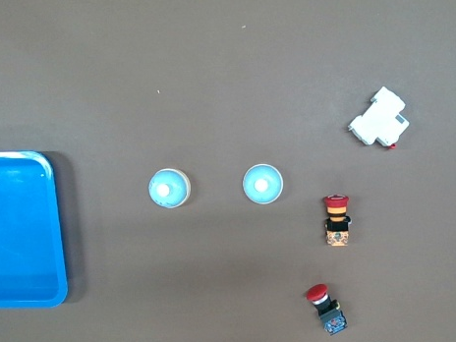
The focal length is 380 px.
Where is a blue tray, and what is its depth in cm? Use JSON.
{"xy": [14, 265], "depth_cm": 66.5}
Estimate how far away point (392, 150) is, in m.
0.599
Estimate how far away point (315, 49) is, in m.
0.581
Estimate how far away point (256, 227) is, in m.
0.632
